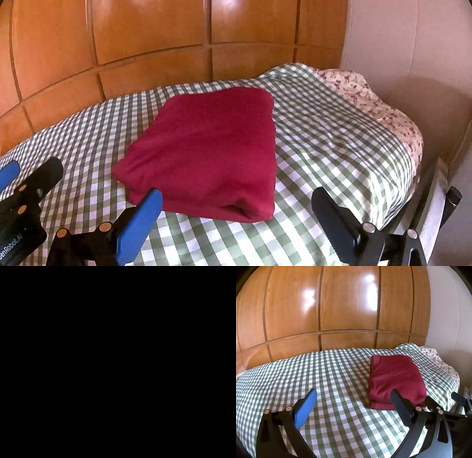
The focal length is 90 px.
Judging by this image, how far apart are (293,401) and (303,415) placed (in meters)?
0.25

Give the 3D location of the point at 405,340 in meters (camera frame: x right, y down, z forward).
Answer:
(0.501, -0.238, 0.753)

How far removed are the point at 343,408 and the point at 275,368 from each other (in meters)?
0.45

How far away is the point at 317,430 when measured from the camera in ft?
0.57

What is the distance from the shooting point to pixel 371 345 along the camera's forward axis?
670 mm

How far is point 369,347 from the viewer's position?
0.68 m

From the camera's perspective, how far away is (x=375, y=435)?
17.0cm

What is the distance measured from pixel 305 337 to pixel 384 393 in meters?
0.53

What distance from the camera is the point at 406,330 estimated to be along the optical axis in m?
0.69

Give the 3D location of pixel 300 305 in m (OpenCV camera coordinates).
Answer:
(-0.309, -0.350, 0.380)

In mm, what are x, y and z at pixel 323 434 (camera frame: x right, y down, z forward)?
(-74, 172, 168)

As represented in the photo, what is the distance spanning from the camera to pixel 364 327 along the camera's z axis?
1.905ft

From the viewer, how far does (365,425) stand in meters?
0.20

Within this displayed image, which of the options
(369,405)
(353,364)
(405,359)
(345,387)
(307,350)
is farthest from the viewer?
(307,350)

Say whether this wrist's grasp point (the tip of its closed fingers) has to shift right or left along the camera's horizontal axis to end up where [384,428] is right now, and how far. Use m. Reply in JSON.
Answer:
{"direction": "right", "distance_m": 0.081}

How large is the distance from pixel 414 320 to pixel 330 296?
78.5cm

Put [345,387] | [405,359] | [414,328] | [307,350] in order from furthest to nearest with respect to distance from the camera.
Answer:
[414,328], [307,350], [405,359], [345,387]

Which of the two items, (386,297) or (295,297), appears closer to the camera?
(295,297)

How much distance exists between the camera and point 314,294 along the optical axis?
37.5cm

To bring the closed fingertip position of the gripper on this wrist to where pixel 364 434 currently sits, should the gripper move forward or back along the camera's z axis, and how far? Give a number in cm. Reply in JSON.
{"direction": "forward", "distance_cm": 4.4}

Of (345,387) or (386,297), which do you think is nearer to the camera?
(345,387)

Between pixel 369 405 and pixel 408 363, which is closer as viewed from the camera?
pixel 369 405

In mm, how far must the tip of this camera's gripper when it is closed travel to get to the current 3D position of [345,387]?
190

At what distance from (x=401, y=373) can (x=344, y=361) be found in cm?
28.8

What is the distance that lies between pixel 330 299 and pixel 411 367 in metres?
0.55

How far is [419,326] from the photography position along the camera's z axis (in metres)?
0.72

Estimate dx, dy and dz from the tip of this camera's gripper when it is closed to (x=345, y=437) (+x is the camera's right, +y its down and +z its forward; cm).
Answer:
(-2.0, 13.8, 3.6)
